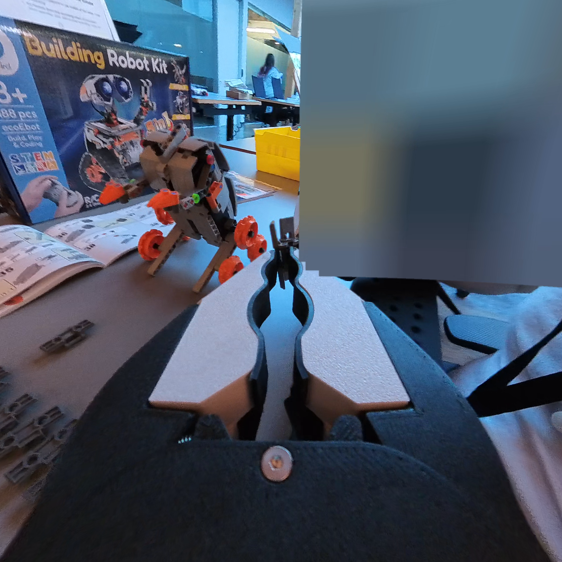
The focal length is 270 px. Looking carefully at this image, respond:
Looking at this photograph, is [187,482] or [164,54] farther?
[164,54]

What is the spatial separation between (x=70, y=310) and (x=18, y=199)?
21.8 centimetres

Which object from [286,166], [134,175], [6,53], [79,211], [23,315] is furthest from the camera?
[286,166]

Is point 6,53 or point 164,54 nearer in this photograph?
point 6,53

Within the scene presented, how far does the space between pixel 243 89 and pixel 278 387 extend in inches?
142.77

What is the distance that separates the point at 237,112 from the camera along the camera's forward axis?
2.909m

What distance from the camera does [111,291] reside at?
0.289 metres

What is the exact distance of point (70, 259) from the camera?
0.959 feet

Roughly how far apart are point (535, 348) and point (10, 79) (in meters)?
0.564

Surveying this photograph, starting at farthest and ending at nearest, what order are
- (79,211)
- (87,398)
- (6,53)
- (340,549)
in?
1. (79,211)
2. (6,53)
3. (87,398)
4. (340,549)

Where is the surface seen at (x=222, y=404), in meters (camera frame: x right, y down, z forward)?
(-0.014, 0.030, 0.067)

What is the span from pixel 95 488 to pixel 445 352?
2.644 ft

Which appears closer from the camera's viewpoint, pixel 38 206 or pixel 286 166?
pixel 38 206

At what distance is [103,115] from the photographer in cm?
39.7

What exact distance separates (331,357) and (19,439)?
20.7 cm

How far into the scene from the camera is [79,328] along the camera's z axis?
238 mm

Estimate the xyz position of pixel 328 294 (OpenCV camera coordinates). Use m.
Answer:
(0.018, 0.005, 0.099)

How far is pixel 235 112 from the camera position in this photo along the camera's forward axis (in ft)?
9.451

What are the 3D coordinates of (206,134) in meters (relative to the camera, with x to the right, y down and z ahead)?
(-1.181, -2.354, 4.262)

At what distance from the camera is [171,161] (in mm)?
239

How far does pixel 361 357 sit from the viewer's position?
0.248 feet

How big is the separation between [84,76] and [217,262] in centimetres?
32.0

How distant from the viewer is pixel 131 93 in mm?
419
